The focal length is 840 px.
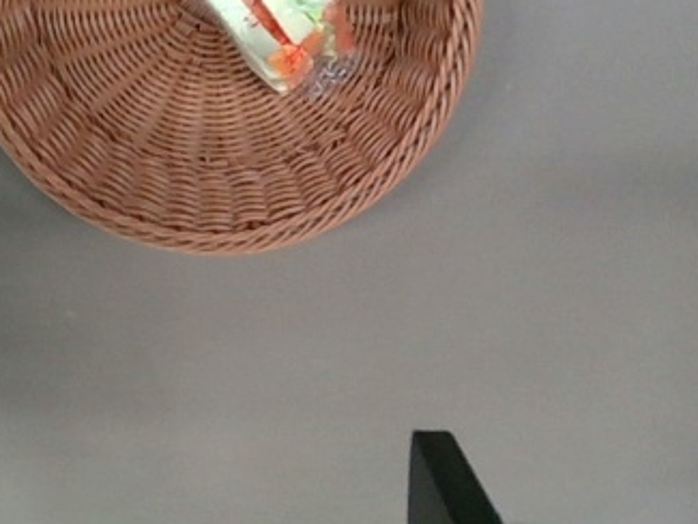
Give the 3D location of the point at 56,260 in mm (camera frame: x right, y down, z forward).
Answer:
(-199, 0, 551)

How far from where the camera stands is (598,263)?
1.882 ft

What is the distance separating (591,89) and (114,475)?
432 mm

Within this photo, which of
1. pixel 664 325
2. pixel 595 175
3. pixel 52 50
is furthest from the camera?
pixel 664 325

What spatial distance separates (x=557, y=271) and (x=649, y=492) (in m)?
0.20

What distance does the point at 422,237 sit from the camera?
0.56 metres

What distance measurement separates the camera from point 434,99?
0.46 metres

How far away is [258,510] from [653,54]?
42.1 cm

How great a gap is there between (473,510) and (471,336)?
0.47 m

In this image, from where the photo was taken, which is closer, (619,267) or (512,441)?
(619,267)

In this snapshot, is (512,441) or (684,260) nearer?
(684,260)

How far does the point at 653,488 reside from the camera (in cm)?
65.5

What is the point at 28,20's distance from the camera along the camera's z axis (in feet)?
1.53

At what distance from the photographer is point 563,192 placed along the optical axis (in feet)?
1.81

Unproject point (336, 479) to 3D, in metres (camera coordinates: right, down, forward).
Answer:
(-0.012, 0.160, 0.639)

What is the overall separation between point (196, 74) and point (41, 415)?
28.8 centimetres

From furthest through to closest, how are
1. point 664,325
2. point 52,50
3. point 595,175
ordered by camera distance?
point 664,325 → point 595,175 → point 52,50

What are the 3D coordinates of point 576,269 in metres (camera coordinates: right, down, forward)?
(0.147, 0.003, 0.575)

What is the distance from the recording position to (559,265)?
0.57m

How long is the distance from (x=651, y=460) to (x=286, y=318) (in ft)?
0.93

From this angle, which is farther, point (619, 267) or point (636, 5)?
point (619, 267)

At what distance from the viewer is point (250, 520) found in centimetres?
65.1

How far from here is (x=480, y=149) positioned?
535 millimetres
